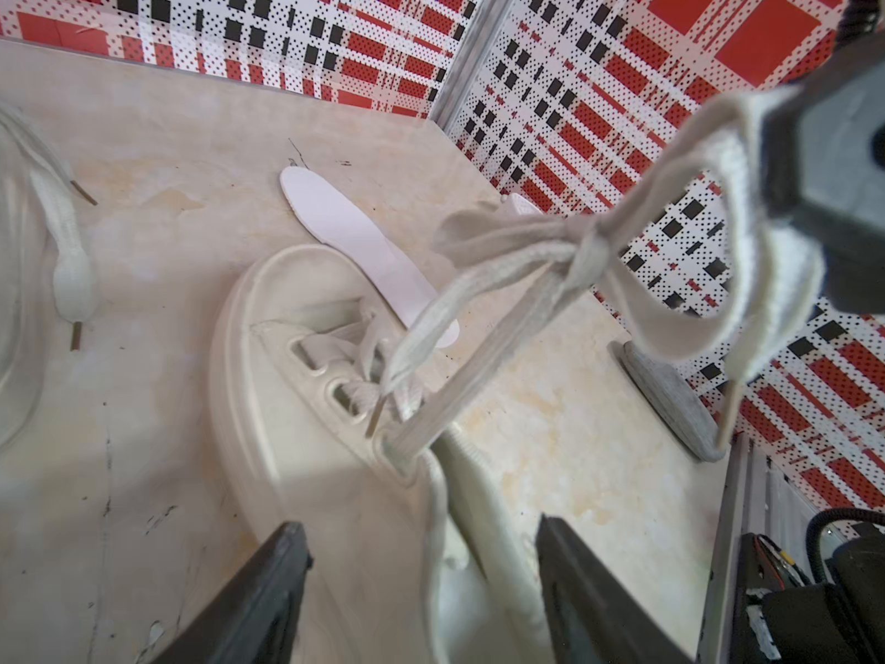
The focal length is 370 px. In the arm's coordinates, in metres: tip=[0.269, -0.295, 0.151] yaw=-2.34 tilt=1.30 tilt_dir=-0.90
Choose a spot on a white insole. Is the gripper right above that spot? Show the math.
White insole: at (344, 231)
Where the gripper would land: (291, 635)
Error right in the picture ≈ -0.027 m (as if seen from straight overhead; perspective puts the point's pixel right of the landing spot)
Error up in the picture ≈ 0.307 m
Picture right, in the arm's axes = (cos(yaw), sin(yaw)) = (cos(-2.34), sin(-2.34)) = (-0.696, -0.718)
Picture up, in the arm's axes = (-sin(yaw), cos(yaw)) = (0.718, -0.696)
Move = error right × picture right + error up × picture up = -0.027 × (-0.696, -0.718) + 0.307 × (0.718, -0.696) = (0.239, -0.194) m
New position = tip + move = (0.269, -0.295) + (0.239, -0.194) = (0.508, -0.489) m
Length of the move = √(0.239² + (-0.194)²) = 0.308 m
Lined up (within 0.02 m)? 0.308 ≥ 0.02, so no
